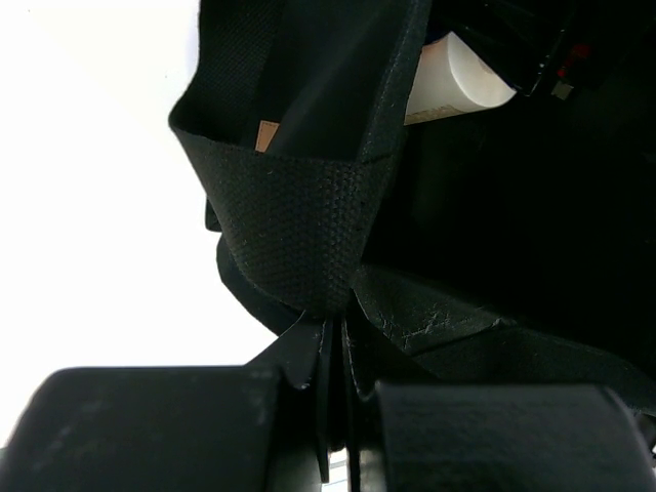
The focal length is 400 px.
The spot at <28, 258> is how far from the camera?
10.7 inches

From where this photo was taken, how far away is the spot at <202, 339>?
13.0 inches

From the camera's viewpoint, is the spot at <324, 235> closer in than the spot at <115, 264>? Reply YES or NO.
YES

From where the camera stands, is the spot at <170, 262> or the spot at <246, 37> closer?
The spot at <246, 37>

